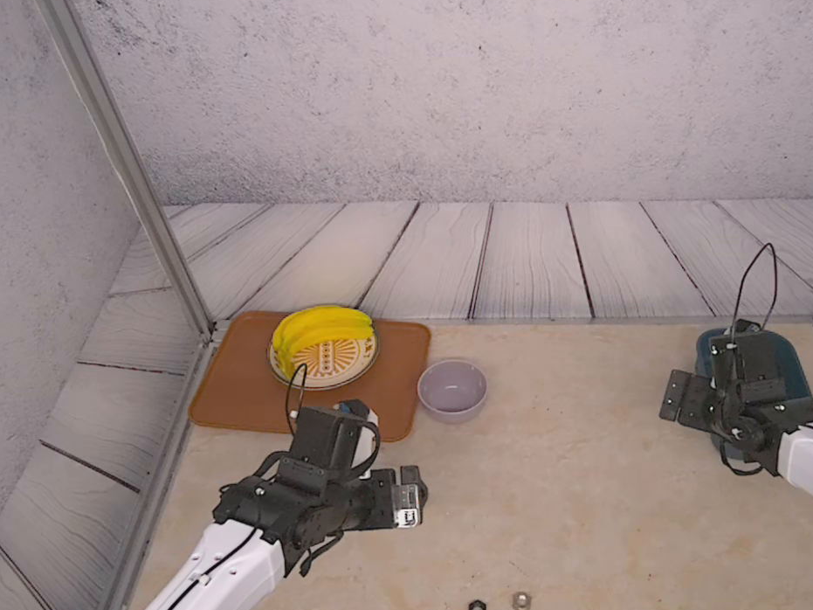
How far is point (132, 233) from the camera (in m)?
1.04
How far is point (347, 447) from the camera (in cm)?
64.8
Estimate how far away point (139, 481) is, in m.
1.05
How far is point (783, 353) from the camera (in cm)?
111.6
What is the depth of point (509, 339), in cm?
121.6
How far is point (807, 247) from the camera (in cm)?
115.6
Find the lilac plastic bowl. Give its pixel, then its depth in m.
(450, 391), 1.090 m
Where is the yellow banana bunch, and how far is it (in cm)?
(295, 329), 115.1 cm
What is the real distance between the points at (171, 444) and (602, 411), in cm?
73.0
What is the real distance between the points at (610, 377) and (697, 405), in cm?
31.8
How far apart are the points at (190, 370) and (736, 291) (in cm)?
102.4
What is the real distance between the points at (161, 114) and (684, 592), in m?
1.01
